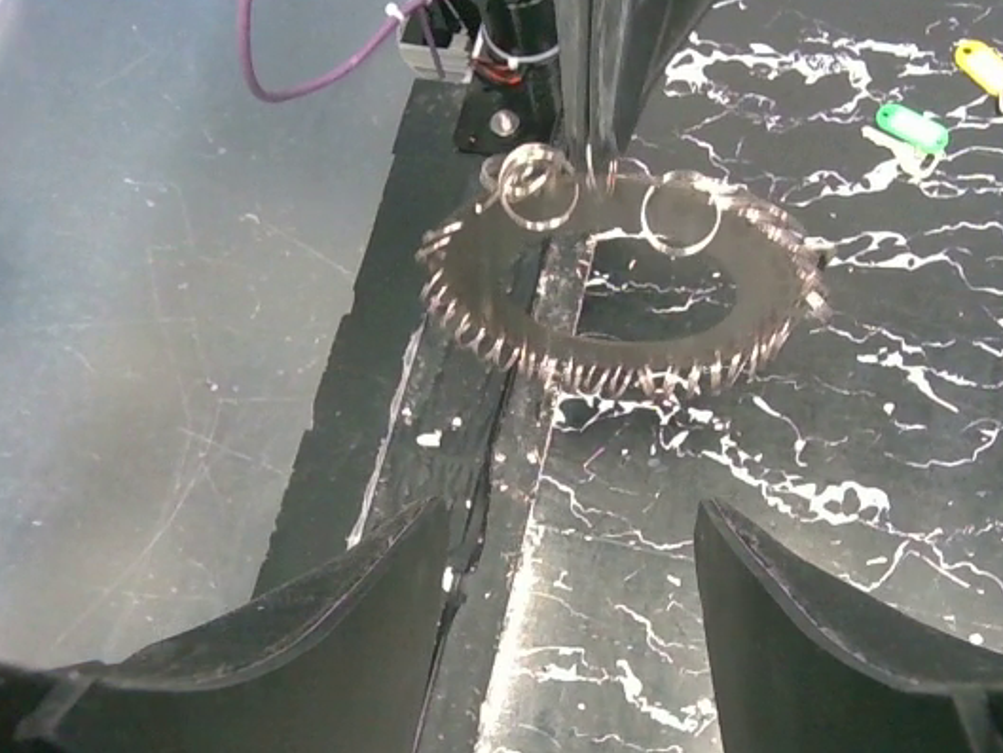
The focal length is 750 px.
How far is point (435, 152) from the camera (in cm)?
52.2
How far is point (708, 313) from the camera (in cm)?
46.8
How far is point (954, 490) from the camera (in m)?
0.425
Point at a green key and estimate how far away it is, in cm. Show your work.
Location: (899, 122)
Opposite edges: (878, 110), (945, 144)
Size in the image = √((945 - 878)² + (144 - 110)²) = 75 px
True size ≈ 4.9 cm
Distance = focal length · true size / size in the image = 750 · 4.9 / 75 = 49.0 cm
